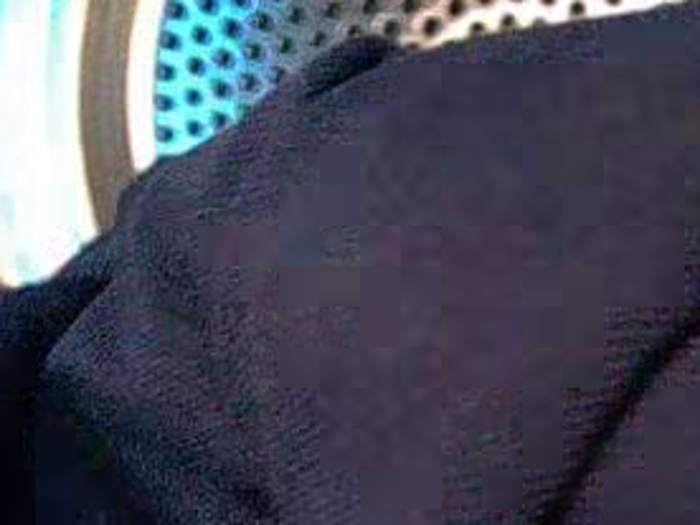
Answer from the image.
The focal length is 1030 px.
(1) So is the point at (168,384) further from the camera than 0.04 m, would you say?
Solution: yes
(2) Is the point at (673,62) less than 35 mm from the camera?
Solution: no
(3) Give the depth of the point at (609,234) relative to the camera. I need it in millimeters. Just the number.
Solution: 60
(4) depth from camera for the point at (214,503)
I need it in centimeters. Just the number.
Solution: 9.5
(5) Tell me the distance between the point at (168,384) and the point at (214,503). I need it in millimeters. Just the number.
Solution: 12
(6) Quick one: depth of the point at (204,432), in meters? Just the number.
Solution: 0.091
